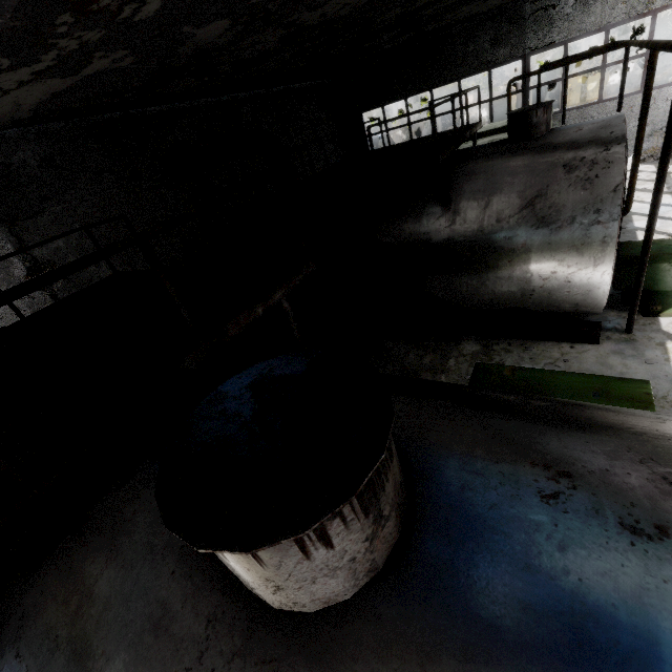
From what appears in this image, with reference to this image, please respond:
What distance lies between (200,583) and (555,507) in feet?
4.14

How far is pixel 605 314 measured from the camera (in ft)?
23.7

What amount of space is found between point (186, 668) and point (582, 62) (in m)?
42.6

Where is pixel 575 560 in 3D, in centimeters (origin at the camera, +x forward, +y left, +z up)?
(95, -68, -63)

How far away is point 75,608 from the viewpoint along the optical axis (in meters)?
1.38

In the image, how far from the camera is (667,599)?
833 mm

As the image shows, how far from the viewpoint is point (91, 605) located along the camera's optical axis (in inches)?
53.2

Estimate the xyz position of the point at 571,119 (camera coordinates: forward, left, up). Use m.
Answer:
(14.45, -10.13, 9.32)

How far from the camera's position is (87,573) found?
1455mm

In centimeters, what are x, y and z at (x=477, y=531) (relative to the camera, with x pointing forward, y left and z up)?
(107, -45, -63)

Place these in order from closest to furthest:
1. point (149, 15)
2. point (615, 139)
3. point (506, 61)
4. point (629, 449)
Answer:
point (629, 449) → point (149, 15) → point (615, 139) → point (506, 61)

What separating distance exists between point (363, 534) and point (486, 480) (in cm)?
54

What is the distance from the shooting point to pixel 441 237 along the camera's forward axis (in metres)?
6.61

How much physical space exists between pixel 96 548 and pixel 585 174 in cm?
720

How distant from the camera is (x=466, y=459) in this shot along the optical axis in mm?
1320

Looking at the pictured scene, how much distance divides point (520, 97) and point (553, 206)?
63.1 feet

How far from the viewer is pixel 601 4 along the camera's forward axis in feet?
40.3

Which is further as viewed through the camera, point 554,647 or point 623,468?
point 623,468

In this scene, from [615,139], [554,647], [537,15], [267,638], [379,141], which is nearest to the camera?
[554,647]

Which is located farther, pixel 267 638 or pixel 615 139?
pixel 615 139

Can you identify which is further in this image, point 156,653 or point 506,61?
point 506,61

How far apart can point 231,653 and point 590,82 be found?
42.6m

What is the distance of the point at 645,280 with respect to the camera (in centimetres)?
654
